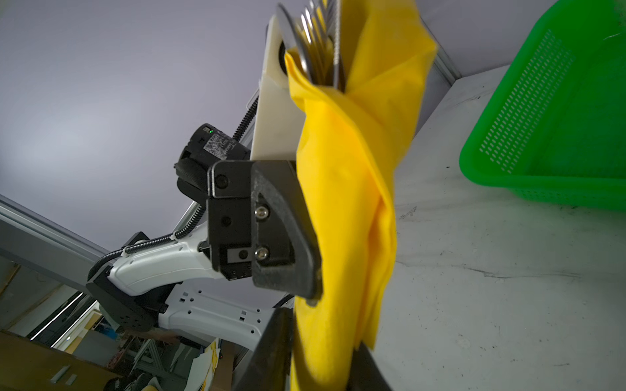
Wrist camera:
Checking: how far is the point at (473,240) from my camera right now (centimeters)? That's 38 centimeters.
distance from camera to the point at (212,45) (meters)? It's 0.54 meters away.
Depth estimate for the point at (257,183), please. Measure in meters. Close to 0.10 meters.
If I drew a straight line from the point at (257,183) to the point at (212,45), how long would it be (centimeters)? Estimated: 60 centimeters.
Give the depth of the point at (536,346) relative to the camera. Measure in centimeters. 26 centimeters, roughly.
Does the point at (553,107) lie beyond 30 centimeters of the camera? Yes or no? Yes
